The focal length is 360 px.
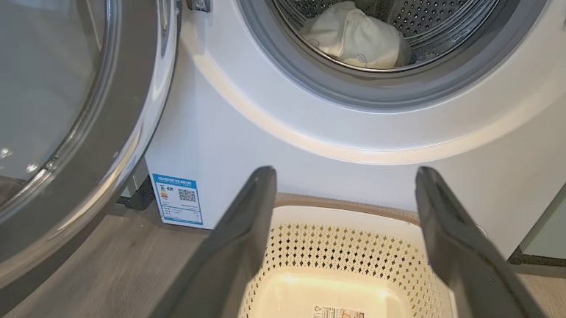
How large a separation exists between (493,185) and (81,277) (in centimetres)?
65.7

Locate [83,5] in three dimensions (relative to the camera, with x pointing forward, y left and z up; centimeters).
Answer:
(28.4, 14.8, 11.5)

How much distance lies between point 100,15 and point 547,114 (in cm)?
45.9

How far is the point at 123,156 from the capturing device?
28.5 centimetres

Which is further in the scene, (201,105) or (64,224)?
(201,105)

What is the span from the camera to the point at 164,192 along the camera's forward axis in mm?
620

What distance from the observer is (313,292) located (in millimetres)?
595

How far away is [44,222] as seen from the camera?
0.843 feet

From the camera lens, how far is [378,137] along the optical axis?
472 mm

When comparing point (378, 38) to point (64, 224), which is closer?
point (64, 224)

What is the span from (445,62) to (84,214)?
38.9cm

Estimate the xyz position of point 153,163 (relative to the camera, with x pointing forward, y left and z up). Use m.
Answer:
(0.576, 0.189, -0.006)

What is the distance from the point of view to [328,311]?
572 millimetres

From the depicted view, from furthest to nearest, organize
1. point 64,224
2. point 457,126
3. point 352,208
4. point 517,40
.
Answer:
1. point 352,208
2. point 457,126
3. point 517,40
4. point 64,224

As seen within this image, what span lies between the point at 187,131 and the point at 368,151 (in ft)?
0.81

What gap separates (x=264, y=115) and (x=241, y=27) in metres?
0.12

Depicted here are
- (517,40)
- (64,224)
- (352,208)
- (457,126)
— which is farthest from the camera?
(352,208)

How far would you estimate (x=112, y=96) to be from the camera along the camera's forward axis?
307mm

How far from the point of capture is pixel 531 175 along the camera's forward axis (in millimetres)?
440

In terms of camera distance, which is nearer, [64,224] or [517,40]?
[64,224]

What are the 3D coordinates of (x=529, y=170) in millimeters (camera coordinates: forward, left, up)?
(434, -326, -18)

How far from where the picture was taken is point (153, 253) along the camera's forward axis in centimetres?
67.5

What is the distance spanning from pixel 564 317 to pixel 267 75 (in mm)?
631
